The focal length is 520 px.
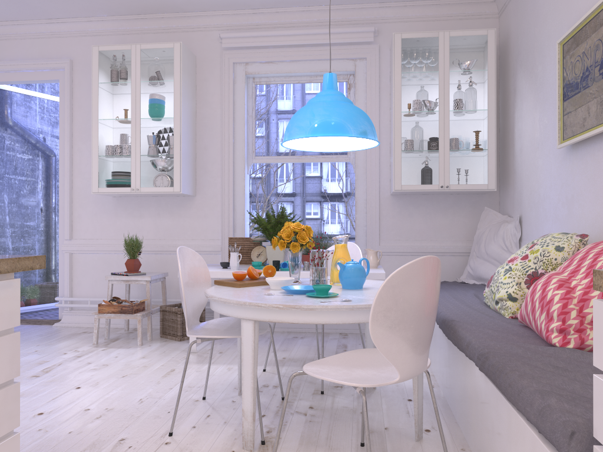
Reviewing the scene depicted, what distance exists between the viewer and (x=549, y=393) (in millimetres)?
1372

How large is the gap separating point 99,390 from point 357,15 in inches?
146

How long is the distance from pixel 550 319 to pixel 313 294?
956mm

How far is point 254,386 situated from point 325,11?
3671 millimetres

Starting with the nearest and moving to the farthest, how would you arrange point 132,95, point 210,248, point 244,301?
point 244,301 → point 132,95 → point 210,248

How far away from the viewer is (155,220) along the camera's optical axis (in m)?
4.93

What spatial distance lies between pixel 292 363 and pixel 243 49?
9.55 feet

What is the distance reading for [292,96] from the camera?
494cm

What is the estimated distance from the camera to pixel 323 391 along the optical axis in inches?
116

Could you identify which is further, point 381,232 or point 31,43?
point 31,43

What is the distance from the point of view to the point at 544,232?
11.3ft

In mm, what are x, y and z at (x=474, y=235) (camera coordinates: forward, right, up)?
(4598, 1522, -80)

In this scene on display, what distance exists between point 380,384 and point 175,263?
3572 mm

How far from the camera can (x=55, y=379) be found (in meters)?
3.21

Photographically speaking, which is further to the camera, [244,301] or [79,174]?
[79,174]

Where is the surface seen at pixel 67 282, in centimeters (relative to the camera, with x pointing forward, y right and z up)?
(501, -225, -54)

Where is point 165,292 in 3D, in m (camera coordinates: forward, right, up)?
(4.68, -1.22, -0.60)

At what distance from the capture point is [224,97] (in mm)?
4852

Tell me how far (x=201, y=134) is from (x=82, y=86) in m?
1.27

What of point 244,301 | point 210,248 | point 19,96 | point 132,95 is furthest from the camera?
point 19,96

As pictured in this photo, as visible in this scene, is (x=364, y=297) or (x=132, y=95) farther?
(x=132, y=95)

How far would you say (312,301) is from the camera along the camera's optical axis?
2157mm

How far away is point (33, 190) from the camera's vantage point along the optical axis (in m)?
5.76
